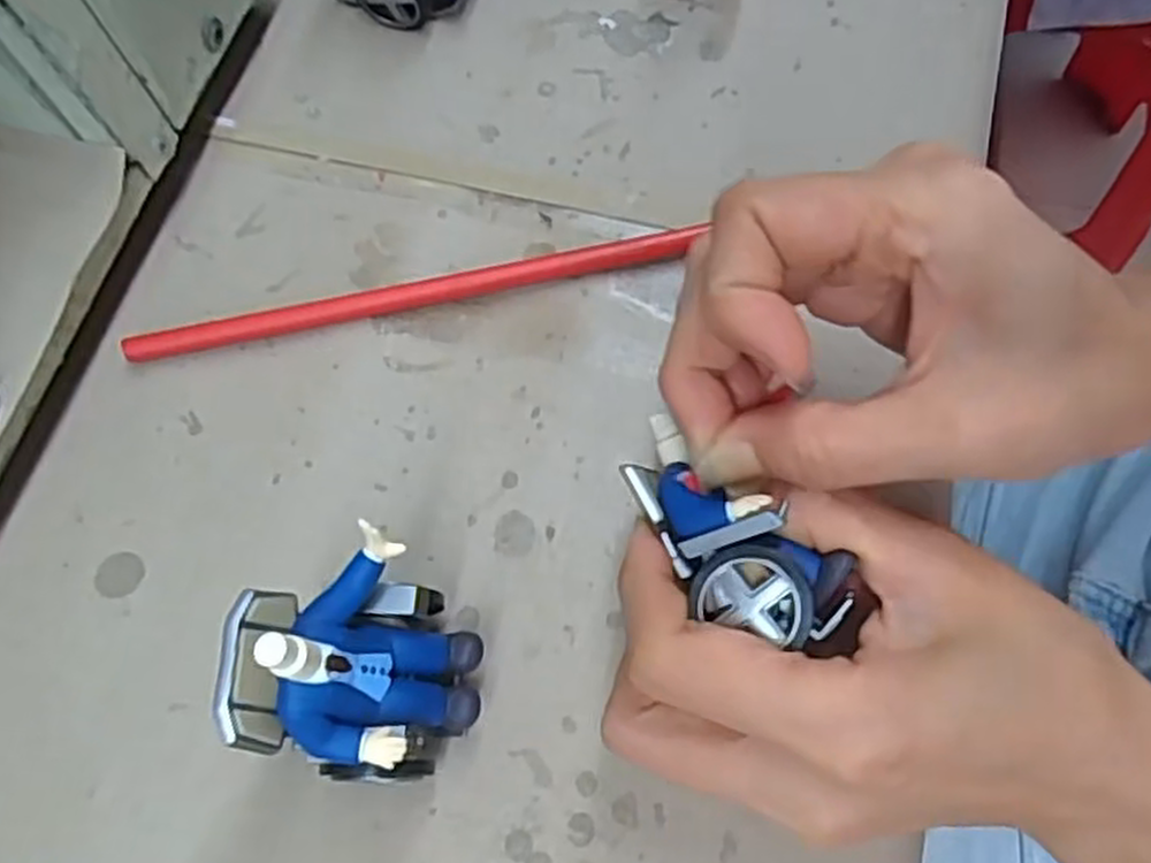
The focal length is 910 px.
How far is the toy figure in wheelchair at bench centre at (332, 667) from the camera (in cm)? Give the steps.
Edge pixels: (220, 651), (483, 651)
Physical size: about 6.3 cm
Size in pixels = 483 - 220 = 263 px
Depth = focal length * physical size / size in pixels = 910 * 6.3 / 263 = 21.8 cm
